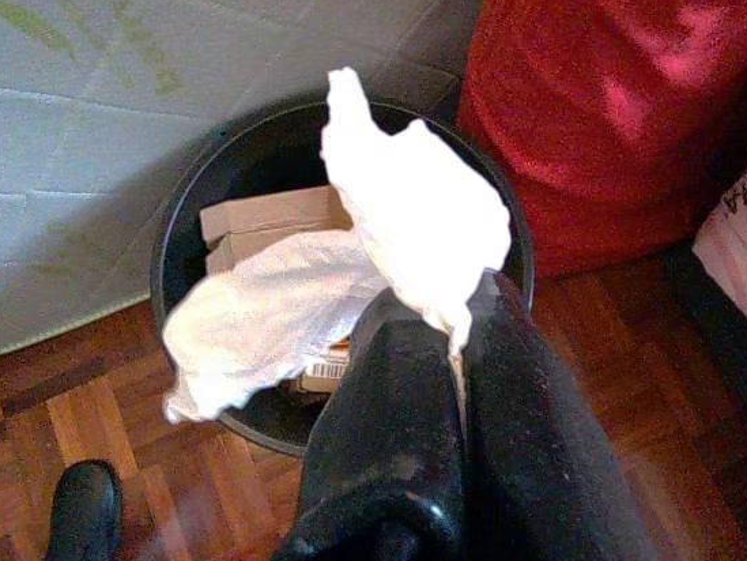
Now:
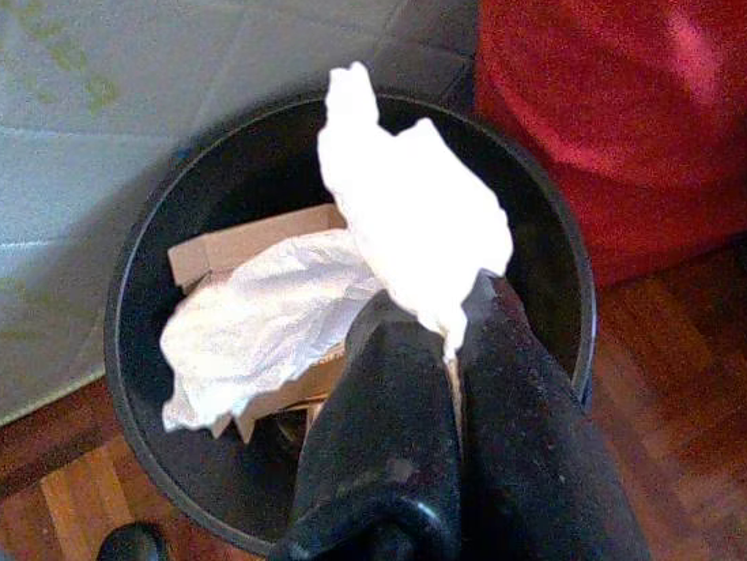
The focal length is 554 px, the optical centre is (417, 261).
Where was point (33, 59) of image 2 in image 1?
[128, 57]
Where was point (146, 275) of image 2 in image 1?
[180, 229]
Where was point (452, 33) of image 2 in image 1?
[445, 55]
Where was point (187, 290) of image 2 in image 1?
[210, 246]
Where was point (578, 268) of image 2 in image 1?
[523, 256]
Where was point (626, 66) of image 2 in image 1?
[572, 109]
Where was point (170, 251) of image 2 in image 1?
[202, 211]
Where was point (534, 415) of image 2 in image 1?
on the gripper
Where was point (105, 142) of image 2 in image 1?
[162, 120]
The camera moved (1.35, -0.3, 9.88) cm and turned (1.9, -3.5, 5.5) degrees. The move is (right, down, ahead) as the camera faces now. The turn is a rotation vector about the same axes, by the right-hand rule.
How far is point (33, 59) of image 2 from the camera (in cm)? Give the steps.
In image 1: (128, 57)
Lens distortion: small
Corrected for the turn = (128, 57) rotated by (-1.9, 3.5, -5.5) degrees = (156, 109)
Parallax in x = 156 - 33 = 123 px
Pixels from centre = 156 - 417 = -261 px
Depth = (focal length · move right - pixels from centre · move ahead) / parallax = (554 · 1.35 - (-261) · 9.88) / 123 = (747.9 - (-2578.68)) / 123 = 3326.58 / 123 = 27.0 cm
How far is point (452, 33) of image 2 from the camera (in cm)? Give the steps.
In image 1: (445, 55)
Lens distortion: small
Corrected for the turn = (445, 55) rotated by (-1.9, 3.5, -5.5) degrees = (460, 72)
Parallax in y = 72 - 33 = 39 px
Pixels from centre = 72 - 261 = -189 px
Depth = (focal length · move down - pixels from centre · move ahead) / parallax = (554 · (-0.3) - (-189) · 9.88) / 39 = (-166.2 - (-1867.32)) / 39 = 1701.12 / 39 = 43.6 cm
